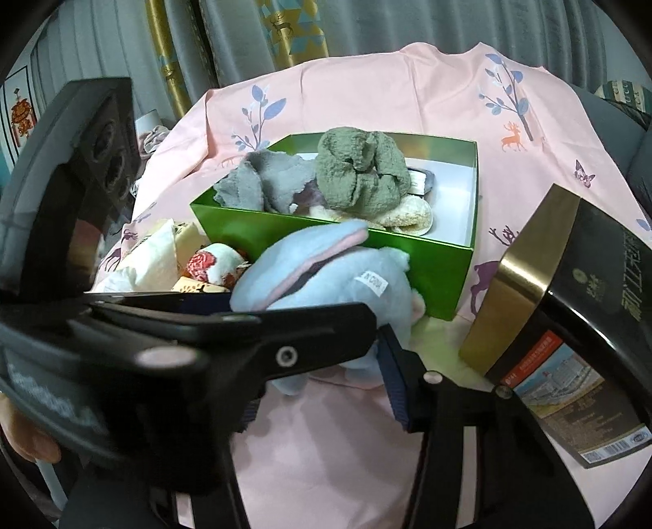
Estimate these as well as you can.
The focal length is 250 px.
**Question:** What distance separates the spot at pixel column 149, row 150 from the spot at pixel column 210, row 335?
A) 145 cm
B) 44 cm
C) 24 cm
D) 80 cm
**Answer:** D

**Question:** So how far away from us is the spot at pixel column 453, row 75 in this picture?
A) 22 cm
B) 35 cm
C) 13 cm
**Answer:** B

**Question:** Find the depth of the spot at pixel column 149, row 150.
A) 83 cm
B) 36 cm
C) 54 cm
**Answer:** C

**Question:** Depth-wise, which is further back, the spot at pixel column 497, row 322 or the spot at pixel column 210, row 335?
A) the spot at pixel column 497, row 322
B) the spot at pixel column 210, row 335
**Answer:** A

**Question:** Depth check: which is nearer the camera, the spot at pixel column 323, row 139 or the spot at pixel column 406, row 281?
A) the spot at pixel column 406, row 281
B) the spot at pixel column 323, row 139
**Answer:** A

